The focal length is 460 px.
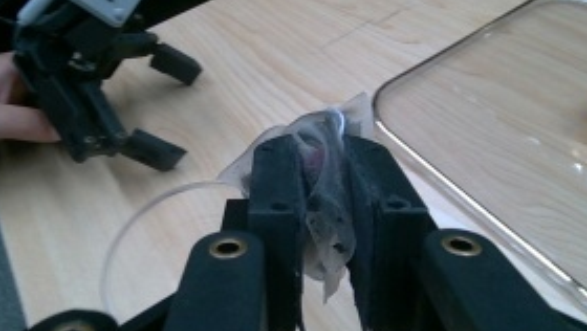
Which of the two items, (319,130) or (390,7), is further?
(390,7)

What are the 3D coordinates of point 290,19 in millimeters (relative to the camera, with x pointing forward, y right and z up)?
(439, -3, 143)

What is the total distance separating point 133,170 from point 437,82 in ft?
0.80

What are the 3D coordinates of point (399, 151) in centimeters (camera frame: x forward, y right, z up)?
(31.6, 7.3, 1.0)

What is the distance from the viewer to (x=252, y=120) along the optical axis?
354 millimetres

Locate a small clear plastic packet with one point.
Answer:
[323,183]

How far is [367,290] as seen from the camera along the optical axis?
82mm

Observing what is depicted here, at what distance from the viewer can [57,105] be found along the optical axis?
0.28m

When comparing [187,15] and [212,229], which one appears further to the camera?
[187,15]

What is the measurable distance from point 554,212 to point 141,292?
0.816ft

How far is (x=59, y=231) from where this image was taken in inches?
12.01

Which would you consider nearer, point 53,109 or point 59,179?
point 53,109

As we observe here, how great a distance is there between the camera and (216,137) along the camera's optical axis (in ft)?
1.14

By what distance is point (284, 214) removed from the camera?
75mm

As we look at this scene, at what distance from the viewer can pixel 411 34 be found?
15.81 inches

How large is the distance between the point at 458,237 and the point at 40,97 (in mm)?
291

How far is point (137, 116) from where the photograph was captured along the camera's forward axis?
1.221ft

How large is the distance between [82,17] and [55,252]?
5.98 inches
